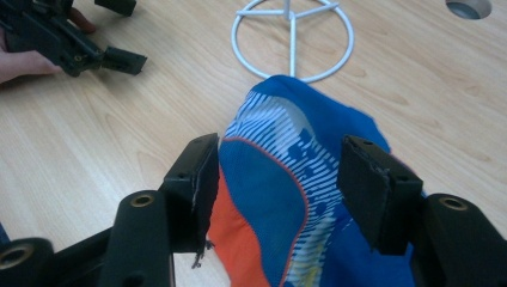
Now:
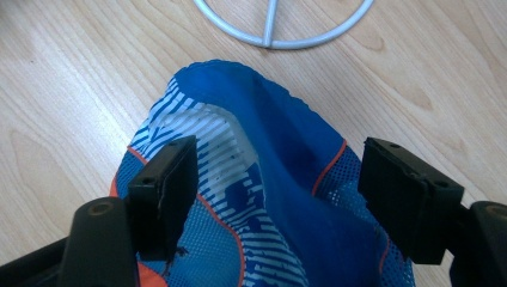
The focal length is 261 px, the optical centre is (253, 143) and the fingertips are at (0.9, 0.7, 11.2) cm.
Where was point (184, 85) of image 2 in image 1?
[260, 89]
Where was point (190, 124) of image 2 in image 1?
[263, 113]
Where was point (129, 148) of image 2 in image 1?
[224, 139]
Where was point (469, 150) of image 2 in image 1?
[443, 125]
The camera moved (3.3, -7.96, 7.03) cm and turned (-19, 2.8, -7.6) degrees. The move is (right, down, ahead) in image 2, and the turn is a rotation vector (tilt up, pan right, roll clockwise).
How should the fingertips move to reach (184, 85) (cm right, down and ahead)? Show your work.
In image 1: (260, 89)
Lens distortion: small
Corrected for the turn = (260, 89) rotated by (19, -2.8, 7.6) degrees = (262, -11)
Disparity in y = -11 - 85 = -96 px
Pixels from centre = -11 - 143 = -154 px
Depth = (focal length * move down - pixels from centre * move ahead) / disparity = (261 * (-7.96) - (-154) * 7.03) / (-96) = (-2077.56 - (-1082.62)) / (-96) = -994.94 / (-96) = 10.4 cm
Right of the camera = (x - centre x) * depth / focal length = (184 - 253) * 10.4 / 261 = -2.7 cm
Down from the camera = (y - centre y) * depth / focal length = (85 - 143) * 10.4 / 261 = -2.3 cm
From the fingertips = (right, down, depth) - fingertips = (-2.7, -2.3, 10.4) - (0.9, 0.7, 11.2) = (-3.6, -3.0, -0.8) cm
If I closed now, would that point be between the fingertips? no
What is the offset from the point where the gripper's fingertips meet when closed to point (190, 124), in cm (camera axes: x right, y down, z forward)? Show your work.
In image 1: (263, 113)
Lens distortion: small
Corrected for the turn = (263, 113) rotated by (19, -2.8, 7.6) degrees = (261, 19)
Disparity in y = 19 - 124 = -105 px
Pixels from centre = 19 - 143 = -124 px
Depth = (focal length * move down - pixels from centre * move ahead) / disparity = (261 * (-7.96) - (-124) * 7.03) / (-105) = (-2077.56 - (-871.72)) / (-105) = -1205.84 / (-105) = 11.5 cm
Right of the camera = (x - centre x) * depth / focal length = (190 - 253) * 11.5 / 261 = -2.8 cm
Down from the camera = (y - centre y) * depth / focal length = (124 - 143) * 11.5 / 261 = -0.8 cm
From the fingertips = (right, down, depth) - fingertips = (-2.8, -0.8, 11.5) - (0.9, 0.7, 11.2) = (-3.7, -1.5, 0.3) cm
If I closed now, would that point be between the fingertips? maybe
